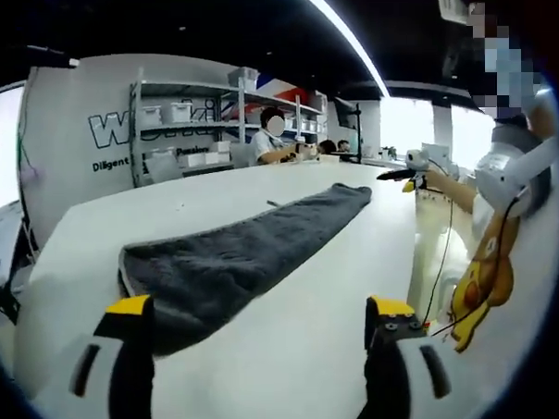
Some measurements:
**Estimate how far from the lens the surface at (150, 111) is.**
159 cm

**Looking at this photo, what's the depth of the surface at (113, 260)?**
26 cm

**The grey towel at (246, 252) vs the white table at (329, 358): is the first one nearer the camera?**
no

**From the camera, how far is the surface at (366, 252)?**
32 cm

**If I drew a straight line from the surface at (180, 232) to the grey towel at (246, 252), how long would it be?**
20 cm

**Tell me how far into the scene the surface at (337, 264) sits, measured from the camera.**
28 cm

